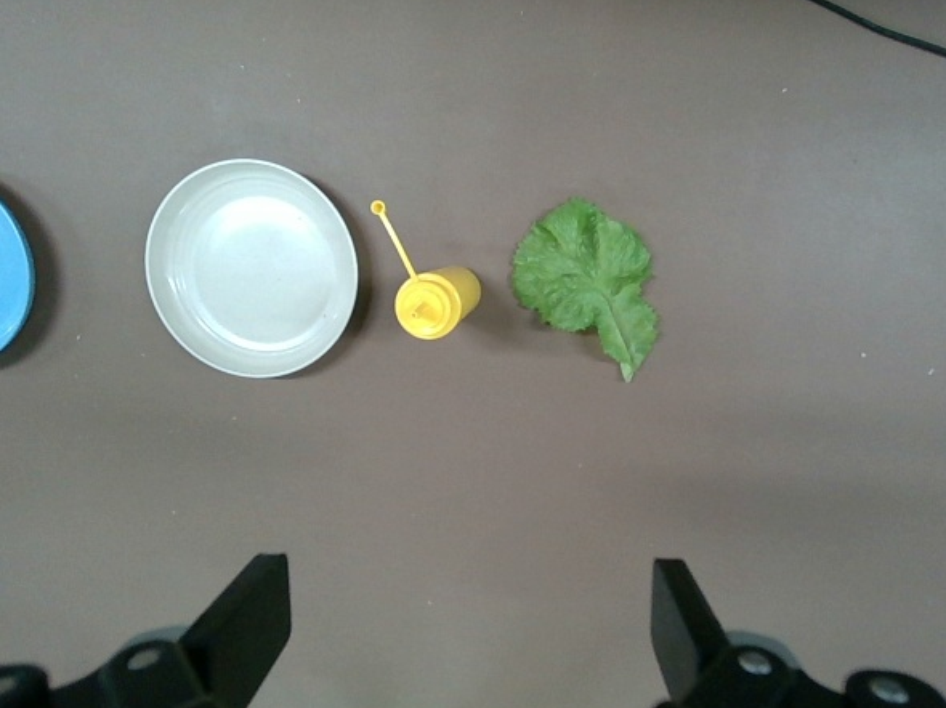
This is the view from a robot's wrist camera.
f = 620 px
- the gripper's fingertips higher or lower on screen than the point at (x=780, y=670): higher
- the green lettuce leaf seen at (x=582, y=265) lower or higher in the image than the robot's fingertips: higher
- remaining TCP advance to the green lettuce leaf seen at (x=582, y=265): 40.8 cm
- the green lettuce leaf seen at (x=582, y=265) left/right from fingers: right: 7.4 cm
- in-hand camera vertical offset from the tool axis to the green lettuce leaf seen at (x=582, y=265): up: 8.7 cm
